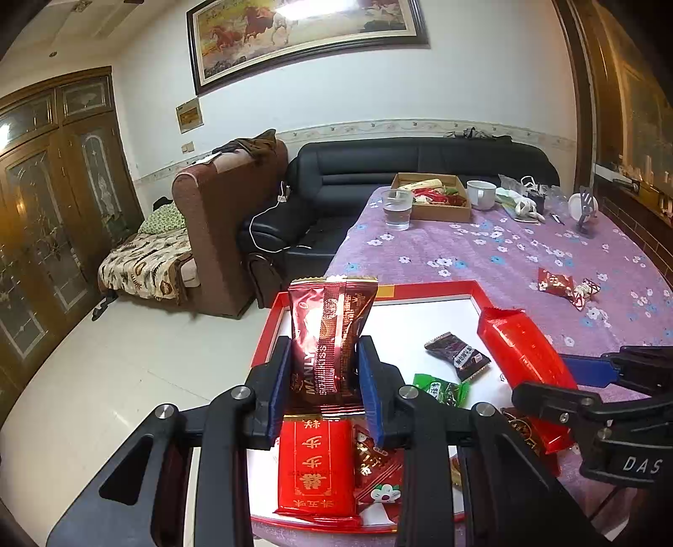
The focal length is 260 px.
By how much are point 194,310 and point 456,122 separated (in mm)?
2238

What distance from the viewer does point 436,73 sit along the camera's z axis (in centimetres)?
124.7

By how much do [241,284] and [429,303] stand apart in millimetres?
1330

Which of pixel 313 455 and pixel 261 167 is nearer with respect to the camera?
pixel 313 455

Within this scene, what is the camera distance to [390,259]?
43.1cm

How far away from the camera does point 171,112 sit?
186.6cm

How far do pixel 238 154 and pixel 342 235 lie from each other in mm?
759

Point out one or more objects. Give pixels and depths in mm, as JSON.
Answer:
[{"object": "dark candy", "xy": [456, 355], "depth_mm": 217}, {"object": "brown armchair", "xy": [219, 222], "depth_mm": 1254}, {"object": "black sofa", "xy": [378, 168], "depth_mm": 1516}, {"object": "dark brown snack packet", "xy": [330, 336], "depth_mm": 111}, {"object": "red packet", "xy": [313, 466], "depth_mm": 143}, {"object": "green candy", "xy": [441, 389], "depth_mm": 190}]

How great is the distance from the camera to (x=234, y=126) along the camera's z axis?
1858 mm

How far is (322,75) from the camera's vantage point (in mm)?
1466

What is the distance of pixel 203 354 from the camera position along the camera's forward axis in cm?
132.4

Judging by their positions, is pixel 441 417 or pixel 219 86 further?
pixel 219 86

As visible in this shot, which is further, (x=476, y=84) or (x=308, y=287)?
(x=476, y=84)

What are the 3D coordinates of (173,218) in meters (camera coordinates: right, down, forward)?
(-1.359, -0.517, 2.034)

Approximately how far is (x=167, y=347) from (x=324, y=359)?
1.668 metres

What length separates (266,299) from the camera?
1572 millimetres

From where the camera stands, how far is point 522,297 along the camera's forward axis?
30.3 centimetres

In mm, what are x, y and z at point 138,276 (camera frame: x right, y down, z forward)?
(-1356, 7, 1555)
